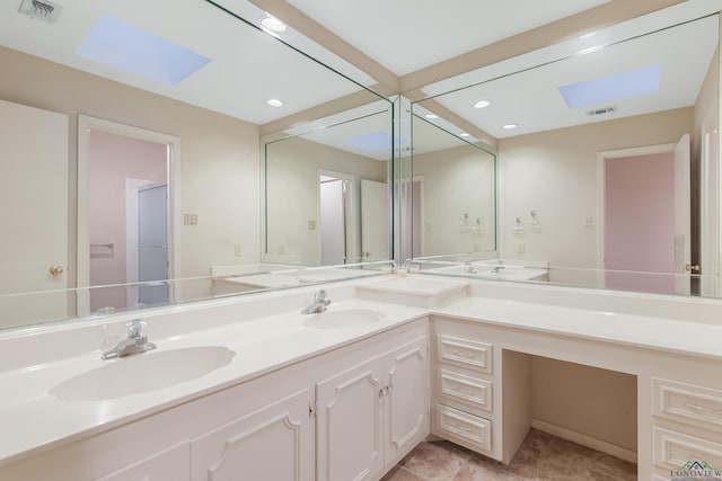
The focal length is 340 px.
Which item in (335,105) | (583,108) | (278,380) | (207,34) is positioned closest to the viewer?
(278,380)

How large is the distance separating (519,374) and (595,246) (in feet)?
2.60

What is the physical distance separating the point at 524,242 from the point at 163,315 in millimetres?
1923

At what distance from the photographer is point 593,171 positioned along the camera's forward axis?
1807 millimetres

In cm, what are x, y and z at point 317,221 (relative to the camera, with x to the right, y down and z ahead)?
(-28, -12, 219)

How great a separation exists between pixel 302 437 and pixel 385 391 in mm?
458

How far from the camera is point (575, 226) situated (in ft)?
6.12

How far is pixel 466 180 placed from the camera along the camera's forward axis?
2396 mm

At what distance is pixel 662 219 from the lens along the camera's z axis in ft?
5.21

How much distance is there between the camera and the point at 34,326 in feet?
3.36

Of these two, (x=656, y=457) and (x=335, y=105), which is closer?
(x=656, y=457)

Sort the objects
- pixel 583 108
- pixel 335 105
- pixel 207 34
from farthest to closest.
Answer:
pixel 335 105 → pixel 583 108 → pixel 207 34

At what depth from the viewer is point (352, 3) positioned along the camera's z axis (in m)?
1.76

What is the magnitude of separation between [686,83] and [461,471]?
2.10 meters

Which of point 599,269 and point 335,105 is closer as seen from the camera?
point 599,269

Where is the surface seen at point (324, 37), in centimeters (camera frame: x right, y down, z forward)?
(-22, -120, 199)

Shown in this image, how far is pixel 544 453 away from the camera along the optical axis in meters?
1.77

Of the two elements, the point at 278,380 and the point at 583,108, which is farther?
the point at 583,108

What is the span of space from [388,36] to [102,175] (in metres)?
1.70

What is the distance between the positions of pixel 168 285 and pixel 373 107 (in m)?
1.81

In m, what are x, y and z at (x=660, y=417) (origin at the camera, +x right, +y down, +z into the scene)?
(1.06, 0.63, 1.20)

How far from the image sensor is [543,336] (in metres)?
1.45

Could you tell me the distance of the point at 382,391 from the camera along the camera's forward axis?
56.8 inches
